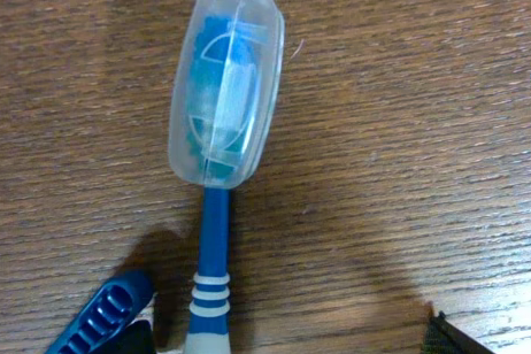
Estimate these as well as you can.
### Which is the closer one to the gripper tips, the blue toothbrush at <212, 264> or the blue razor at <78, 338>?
blue toothbrush

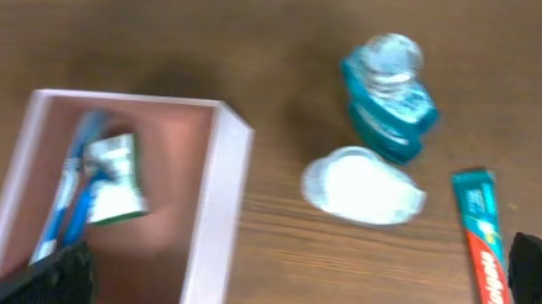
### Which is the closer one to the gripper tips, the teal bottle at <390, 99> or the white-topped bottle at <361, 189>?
white-topped bottle

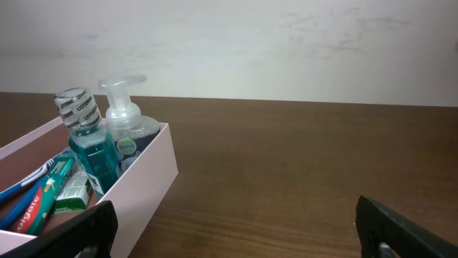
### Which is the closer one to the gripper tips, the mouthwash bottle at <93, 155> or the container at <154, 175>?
mouthwash bottle

